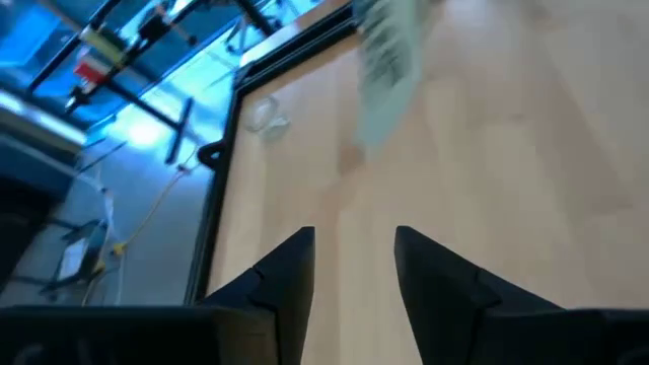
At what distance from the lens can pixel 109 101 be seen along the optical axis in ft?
13.266

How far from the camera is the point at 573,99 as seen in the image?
331mm

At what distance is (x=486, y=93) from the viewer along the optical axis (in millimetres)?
392

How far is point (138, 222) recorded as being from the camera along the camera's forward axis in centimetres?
264.9

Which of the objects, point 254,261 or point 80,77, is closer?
point 254,261

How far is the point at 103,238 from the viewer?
2.854 metres

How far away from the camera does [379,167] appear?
0.434m

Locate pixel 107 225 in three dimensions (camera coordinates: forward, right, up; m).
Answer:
(2.937, -1.981, -0.360)

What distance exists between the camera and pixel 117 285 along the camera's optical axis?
2398mm

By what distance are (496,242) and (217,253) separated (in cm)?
41.8

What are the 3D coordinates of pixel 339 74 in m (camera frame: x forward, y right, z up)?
(0.576, 0.021, 0.195)

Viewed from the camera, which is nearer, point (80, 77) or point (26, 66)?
point (80, 77)

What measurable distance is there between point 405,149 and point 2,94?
5.223 m

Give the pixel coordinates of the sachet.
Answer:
(386, 56)

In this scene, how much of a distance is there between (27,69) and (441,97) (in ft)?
16.284

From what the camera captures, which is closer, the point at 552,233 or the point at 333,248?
the point at 552,233

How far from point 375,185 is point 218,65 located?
3207 mm

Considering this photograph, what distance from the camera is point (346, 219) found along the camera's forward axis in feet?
1.407
